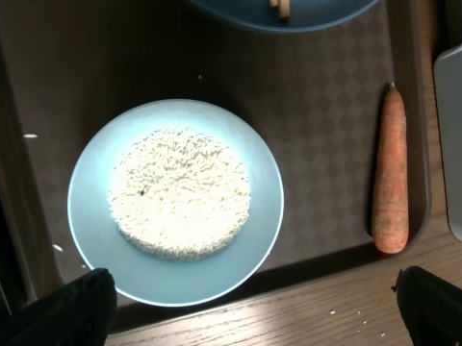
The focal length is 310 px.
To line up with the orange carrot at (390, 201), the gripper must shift right.
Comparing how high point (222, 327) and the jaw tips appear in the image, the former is lower.
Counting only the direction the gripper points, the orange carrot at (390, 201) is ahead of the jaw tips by 5 inches.
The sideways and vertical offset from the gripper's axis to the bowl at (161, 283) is 2 inches left and 3 inches down.
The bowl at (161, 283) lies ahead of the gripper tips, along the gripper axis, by 3 inches.
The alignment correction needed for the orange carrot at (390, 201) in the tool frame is 4 inches right and 2 inches down.
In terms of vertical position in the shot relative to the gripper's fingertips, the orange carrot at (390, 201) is further up.
